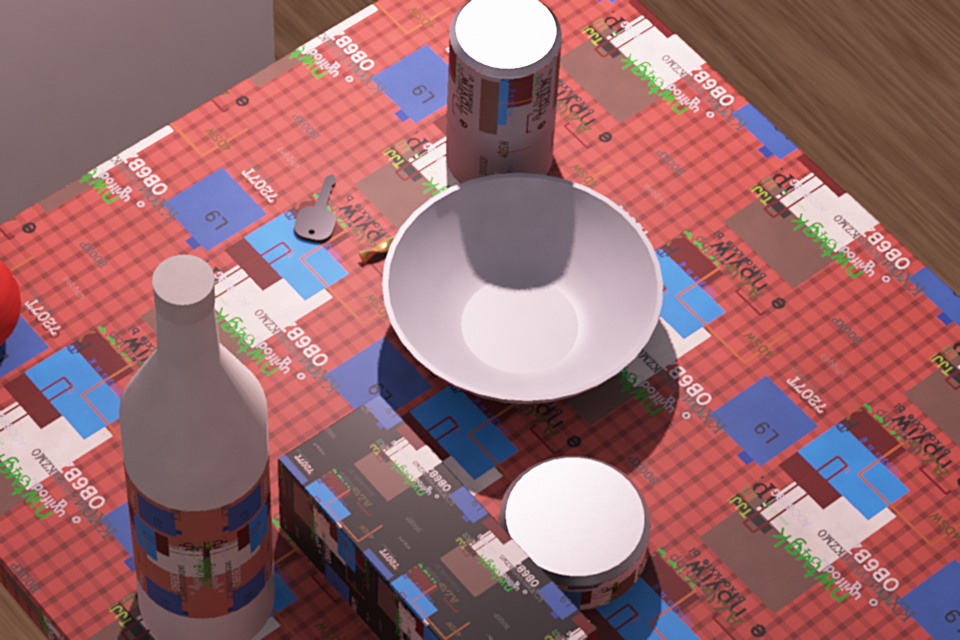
Do you think the bottle at (197,471) or the bowl at (522,287) is closer to the camera?
=> The bottle
What's the depth to the key at (317,216)?
=> 6.6ft
depth from camera for the can at (580,526)
=> 6.0ft
